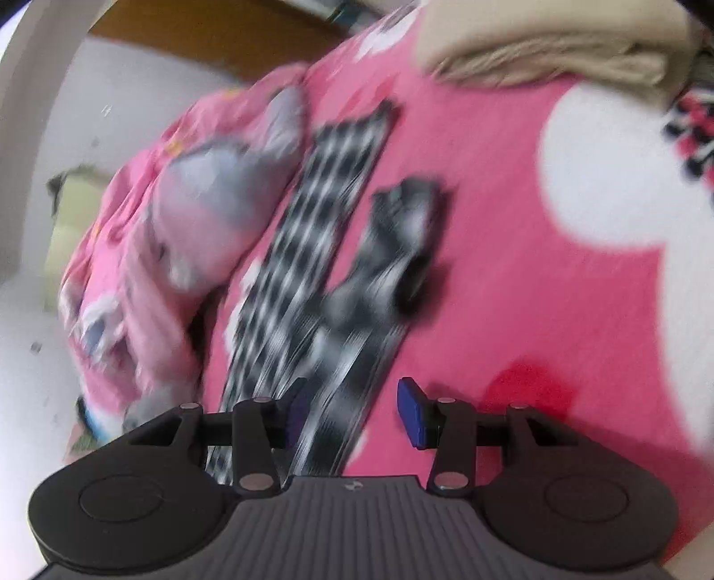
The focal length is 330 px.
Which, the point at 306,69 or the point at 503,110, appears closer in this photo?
the point at 503,110

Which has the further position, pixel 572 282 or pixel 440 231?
pixel 440 231

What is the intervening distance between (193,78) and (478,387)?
243.9 centimetres

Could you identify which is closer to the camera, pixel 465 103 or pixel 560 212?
pixel 560 212

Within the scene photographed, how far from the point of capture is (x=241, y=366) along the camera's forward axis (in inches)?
18.86

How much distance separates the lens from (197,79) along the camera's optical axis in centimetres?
164.4

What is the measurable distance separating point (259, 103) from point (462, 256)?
0.758 metres

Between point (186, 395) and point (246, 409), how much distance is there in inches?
28.88

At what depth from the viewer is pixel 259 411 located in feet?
0.287

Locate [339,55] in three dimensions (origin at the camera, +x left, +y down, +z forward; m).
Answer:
(0.037, -0.552, 0.577)

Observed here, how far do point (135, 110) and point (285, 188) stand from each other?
2.150 meters

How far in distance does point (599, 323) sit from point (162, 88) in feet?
8.354

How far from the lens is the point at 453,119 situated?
20.3 centimetres

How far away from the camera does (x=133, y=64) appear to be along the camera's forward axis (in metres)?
1.407

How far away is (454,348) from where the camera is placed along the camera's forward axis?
155mm

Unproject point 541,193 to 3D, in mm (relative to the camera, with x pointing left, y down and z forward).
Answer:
(-86, -53, 131)

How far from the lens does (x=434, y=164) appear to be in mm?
211

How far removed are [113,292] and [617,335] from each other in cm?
99.9

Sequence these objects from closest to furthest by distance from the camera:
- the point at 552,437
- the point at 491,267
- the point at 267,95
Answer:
the point at 552,437 < the point at 491,267 < the point at 267,95

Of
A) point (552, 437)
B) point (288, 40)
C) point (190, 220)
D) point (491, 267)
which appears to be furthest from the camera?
point (288, 40)

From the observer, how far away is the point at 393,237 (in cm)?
19.6

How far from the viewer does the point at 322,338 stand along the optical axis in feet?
0.804

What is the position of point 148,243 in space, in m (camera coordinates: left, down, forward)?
(0.448, -0.136, 0.609)
